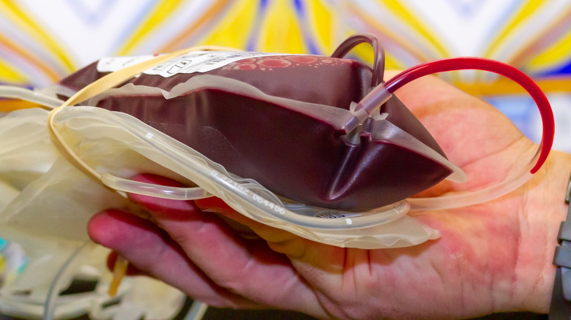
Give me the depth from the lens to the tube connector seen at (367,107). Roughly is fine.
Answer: 20 cm
